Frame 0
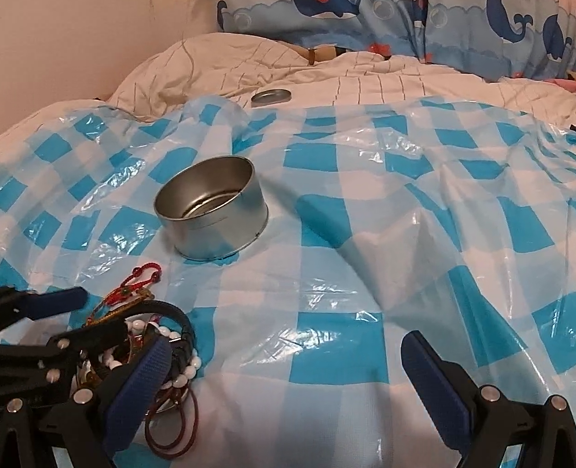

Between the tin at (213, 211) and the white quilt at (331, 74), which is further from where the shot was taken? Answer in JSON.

{"estimate": "white quilt"}

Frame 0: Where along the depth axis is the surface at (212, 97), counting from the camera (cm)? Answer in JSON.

{"estimate_cm": 43.1}

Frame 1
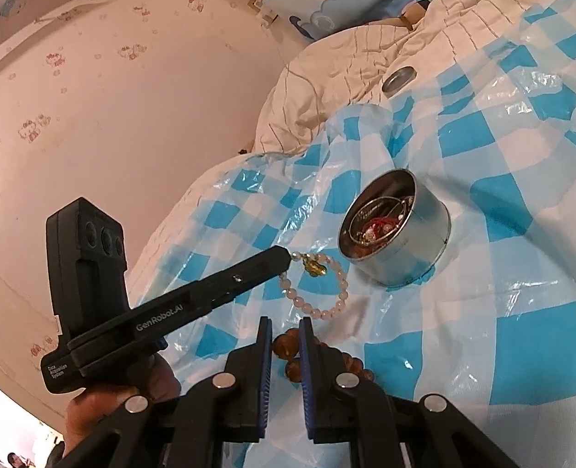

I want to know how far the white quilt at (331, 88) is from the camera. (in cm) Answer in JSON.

{"estimate_cm": 80.2}

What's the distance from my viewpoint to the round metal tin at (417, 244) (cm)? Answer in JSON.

{"estimate_cm": 20.2}

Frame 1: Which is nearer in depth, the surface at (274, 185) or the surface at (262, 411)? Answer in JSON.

{"estimate": "surface at (262, 411)"}

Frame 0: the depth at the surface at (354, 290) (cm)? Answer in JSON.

{"estimate_cm": 18.6}

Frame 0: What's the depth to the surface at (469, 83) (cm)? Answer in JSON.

{"estimate_cm": 58.1}

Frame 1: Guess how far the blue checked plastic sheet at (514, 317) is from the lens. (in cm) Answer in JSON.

{"estimate_cm": 11.8}

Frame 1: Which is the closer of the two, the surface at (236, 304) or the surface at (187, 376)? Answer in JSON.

{"estimate": "surface at (187, 376)"}

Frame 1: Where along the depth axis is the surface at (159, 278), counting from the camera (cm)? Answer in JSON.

{"estimate_cm": 47.4}

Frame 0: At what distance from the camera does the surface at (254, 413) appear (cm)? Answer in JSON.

{"estimate_cm": 12.3}

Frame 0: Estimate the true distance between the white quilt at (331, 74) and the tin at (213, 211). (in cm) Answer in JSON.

{"estimate_cm": 70.2}

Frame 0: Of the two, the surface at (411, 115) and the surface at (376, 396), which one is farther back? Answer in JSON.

{"estimate": "surface at (411, 115)"}

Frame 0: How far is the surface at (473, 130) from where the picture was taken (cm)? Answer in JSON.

{"estimate_cm": 35.5}

